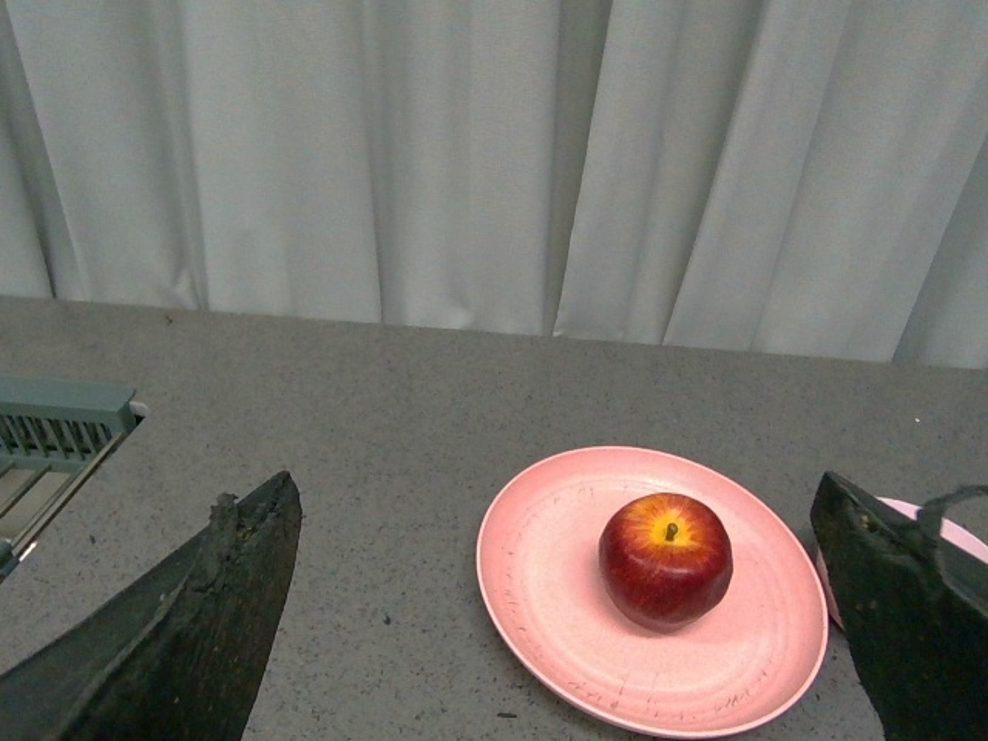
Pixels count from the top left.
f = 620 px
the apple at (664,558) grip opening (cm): 7.9
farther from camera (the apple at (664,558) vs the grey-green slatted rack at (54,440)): grey-green slatted rack
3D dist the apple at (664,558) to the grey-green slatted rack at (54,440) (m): 0.582
